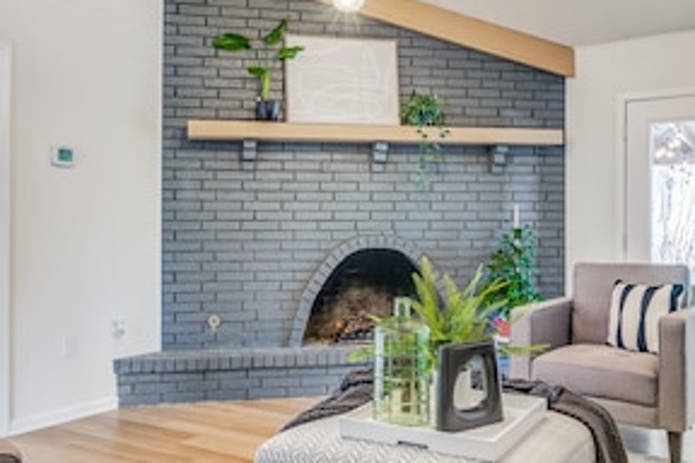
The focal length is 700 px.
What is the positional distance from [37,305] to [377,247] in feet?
6.97

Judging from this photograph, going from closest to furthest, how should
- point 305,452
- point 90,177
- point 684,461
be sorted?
point 305,452 < point 684,461 < point 90,177

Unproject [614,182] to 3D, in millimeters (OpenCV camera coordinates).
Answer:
(1829, -340, 4789)

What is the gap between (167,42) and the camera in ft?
14.6

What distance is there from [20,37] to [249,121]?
1.37 m

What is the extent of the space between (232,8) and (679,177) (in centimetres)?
310

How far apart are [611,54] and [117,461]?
3973 millimetres

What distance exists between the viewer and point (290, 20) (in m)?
4.64

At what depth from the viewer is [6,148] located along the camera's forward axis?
3.56 m

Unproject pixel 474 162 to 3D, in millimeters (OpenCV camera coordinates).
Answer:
(887, -481, 4900)

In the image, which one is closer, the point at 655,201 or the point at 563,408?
the point at 563,408

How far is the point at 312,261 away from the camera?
4.64 m

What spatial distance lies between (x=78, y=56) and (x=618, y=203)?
3.53 meters

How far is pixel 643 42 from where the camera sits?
4663 mm

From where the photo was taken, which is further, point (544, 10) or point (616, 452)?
point (544, 10)

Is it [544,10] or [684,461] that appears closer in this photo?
[684,461]

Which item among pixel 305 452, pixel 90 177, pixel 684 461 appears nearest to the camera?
pixel 305 452

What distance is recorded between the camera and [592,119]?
4.88m

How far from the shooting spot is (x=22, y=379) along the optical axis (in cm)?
364

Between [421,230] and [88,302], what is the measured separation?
217 centimetres

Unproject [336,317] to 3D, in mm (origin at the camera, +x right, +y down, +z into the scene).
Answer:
(-75, 612, 5032)

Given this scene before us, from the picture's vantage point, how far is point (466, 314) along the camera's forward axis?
2.04 metres

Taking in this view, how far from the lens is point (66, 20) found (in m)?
3.85
